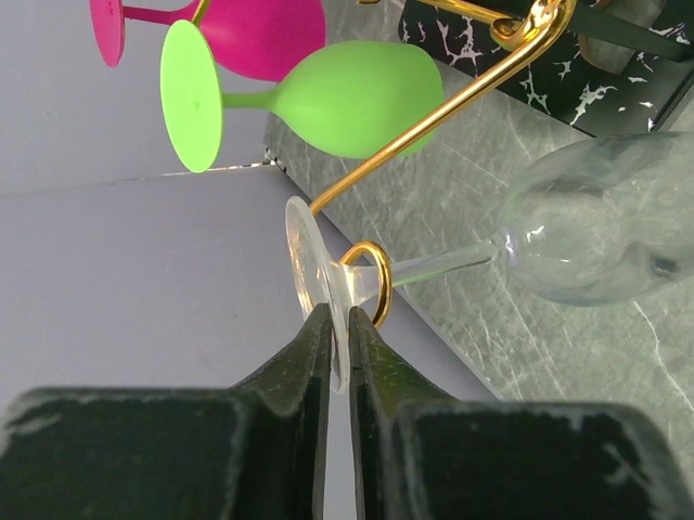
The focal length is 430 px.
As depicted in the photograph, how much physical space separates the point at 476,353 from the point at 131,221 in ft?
1.49

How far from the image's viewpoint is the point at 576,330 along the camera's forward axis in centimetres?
39.2

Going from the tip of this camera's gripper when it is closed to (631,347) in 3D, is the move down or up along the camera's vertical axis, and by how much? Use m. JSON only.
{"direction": "down", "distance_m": 0.054}

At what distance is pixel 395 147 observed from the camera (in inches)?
5.22

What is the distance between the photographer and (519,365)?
0.45 m

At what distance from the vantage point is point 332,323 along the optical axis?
13.6 centimetres

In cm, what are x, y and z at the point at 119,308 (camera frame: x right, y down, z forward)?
(-23.6, 4.7, 44.0)

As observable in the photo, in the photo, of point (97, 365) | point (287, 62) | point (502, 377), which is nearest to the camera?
point (287, 62)

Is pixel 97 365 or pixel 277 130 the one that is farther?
pixel 277 130

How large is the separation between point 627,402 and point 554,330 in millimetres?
83

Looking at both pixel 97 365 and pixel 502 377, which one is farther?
pixel 502 377

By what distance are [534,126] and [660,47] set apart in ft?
0.43

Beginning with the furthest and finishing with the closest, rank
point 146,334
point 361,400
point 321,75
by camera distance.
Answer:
point 146,334
point 321,75
point 361,400

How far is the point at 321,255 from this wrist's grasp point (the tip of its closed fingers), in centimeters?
2.4

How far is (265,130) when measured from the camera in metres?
0.69

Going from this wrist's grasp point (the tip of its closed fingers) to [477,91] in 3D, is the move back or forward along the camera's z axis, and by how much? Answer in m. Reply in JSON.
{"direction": "back", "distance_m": 0.041}

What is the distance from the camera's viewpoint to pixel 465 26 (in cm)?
38.3

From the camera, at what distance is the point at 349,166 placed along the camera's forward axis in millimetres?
566

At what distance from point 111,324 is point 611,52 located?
49.5 centimetres

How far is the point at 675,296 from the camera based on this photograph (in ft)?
1.08

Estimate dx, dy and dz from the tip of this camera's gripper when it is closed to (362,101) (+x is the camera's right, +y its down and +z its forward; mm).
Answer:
(9, -118, 112)

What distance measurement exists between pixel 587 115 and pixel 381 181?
0.25 m

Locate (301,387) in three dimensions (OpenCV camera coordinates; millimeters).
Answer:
(-8, 24, 80)

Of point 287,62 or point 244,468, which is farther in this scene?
point 287,62

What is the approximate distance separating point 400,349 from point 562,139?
0.29 m

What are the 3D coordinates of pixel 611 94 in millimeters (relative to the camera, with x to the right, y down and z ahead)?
(197, -125, 313)

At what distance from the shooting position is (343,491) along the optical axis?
14.82 inches
